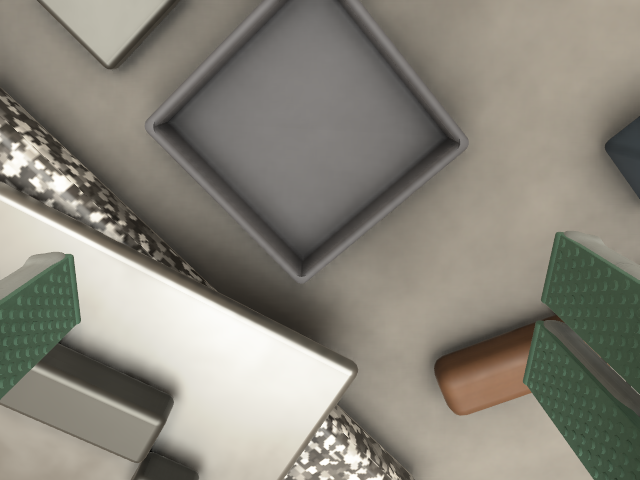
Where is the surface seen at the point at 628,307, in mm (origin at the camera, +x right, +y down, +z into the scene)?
(81, 18, 128)

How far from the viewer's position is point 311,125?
22.5 cm

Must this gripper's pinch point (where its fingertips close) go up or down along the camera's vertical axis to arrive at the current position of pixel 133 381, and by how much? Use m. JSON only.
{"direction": "down", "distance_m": 0.044}

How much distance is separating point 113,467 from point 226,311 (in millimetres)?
109

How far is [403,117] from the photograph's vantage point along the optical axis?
8.83 inches

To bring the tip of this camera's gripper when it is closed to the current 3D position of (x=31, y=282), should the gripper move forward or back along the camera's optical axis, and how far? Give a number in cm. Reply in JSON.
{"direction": "back", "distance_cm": 2.9}

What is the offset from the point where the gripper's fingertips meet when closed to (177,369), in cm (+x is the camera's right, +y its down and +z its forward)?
(-6.4, 4.0, 5.5)

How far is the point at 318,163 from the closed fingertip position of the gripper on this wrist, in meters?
0.081

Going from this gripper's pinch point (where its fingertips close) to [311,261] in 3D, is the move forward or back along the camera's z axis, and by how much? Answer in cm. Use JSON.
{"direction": "forward", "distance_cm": 6.0}

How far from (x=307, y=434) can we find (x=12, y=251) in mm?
159

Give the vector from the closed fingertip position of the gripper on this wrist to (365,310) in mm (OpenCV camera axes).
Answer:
(28, 17, 87)

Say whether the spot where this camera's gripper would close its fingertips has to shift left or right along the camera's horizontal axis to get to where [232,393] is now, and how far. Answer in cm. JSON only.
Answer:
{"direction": "left", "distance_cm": 3.9}

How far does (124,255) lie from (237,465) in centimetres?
12.2

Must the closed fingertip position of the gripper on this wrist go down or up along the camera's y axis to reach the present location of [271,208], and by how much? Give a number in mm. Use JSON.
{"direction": "up", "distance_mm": 37}

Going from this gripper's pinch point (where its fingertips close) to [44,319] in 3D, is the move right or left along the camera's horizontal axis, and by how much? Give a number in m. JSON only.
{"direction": "left", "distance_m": 0.083}

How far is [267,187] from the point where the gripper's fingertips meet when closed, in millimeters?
79

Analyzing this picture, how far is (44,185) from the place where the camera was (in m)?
0.211

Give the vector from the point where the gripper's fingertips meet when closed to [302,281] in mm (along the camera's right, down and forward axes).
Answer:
(-5, -2, 54)

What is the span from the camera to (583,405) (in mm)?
146

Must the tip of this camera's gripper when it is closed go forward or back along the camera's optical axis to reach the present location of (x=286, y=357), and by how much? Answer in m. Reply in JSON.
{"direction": "forward", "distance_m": 0.053}
